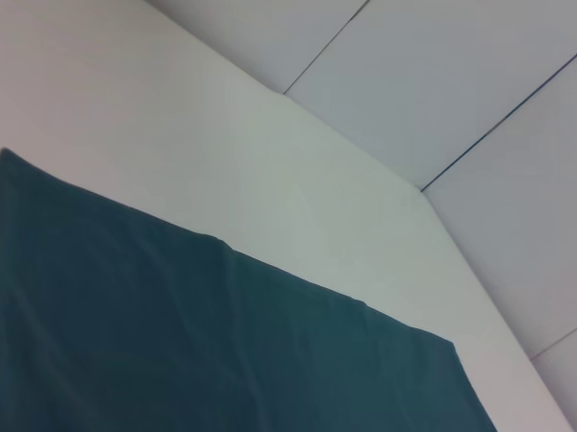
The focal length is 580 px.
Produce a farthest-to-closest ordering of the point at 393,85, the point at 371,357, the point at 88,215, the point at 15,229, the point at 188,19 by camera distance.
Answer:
the point at 393,85 → the point at 188,19 → the point at 371,357 → the point at 88,215 → the point at 15,229

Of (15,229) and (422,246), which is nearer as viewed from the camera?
(15,229)

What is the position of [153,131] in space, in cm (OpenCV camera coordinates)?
(-12.7, -8.0, 55.0)

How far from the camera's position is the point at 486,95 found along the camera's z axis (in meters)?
1.065

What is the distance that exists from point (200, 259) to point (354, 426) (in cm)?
17.2

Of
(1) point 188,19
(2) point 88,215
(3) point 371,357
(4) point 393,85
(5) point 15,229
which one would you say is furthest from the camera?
(4) point 393,85

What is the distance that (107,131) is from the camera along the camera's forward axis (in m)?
0.490

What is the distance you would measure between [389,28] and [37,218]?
2.352 feet

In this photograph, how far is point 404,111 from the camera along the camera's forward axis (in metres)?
1.050

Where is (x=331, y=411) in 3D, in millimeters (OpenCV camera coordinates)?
(32, 146, 438)

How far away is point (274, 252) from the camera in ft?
1.816

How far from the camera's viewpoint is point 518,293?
0.983 m

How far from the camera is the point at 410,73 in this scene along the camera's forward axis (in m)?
0.997

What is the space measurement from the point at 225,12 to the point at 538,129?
0.593 meters

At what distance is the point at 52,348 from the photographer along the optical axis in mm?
301

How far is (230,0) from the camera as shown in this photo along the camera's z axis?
2.746 feet

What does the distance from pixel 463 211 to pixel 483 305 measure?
0.762 feet

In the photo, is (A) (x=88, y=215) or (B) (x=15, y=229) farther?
(A) (x=88, y=215)

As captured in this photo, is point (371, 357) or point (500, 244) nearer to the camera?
point (371, 357)

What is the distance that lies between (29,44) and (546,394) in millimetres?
798

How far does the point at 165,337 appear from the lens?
14.39 inches

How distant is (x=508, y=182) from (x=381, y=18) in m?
0.384

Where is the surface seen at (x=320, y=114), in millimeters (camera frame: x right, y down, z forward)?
(56, -176, 1012)
